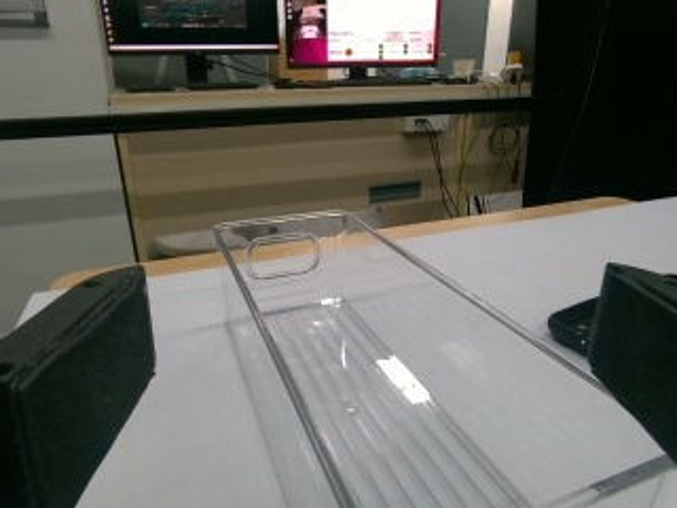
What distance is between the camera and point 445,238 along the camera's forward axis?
0.50 meters

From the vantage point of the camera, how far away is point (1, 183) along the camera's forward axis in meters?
1.17

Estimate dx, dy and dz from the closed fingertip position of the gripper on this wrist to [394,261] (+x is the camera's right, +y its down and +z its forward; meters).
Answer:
(0.027, -0.002, 0.160)

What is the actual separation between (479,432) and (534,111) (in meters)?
1.36

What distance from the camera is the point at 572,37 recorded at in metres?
1.34

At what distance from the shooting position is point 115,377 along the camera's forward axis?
0.07m

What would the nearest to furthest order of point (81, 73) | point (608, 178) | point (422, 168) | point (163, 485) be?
1. point (163, 485)
2. point (81, 73)
3. point (608, 178)
4. point (422, 168)

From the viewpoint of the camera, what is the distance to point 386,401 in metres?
0.26

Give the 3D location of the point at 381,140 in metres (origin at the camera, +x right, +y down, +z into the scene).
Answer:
(0.146, -0.387, 1.572)

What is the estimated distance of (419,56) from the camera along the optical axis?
1.81 meters

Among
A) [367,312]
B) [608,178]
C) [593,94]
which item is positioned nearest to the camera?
[367,312]

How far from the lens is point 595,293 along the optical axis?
383 mm

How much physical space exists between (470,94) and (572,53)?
33.4 centimetres

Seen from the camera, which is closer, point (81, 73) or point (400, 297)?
point (400, 297)

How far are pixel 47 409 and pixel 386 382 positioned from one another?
230mm

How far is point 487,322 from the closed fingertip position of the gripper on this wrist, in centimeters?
10.9

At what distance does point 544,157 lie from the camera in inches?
58.65

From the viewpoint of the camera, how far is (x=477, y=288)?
0.39m

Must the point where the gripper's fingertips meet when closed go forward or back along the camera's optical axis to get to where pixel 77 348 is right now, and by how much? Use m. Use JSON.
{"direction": "back", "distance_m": 0.048}

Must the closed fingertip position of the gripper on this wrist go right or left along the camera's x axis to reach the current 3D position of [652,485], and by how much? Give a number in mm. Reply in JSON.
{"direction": "right", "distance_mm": 77}

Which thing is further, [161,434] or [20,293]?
[20,293]

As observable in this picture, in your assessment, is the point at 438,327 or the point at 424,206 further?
the point at 424,206

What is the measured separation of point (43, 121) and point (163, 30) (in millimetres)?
802

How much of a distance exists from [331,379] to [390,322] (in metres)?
0.05

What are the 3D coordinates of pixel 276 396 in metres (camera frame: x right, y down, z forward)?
(-0.033, 0.075, 0.240)

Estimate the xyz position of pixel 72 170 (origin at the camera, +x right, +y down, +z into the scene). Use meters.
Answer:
(-0.732, -0.231, 1.224)

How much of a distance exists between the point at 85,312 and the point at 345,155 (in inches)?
59.60
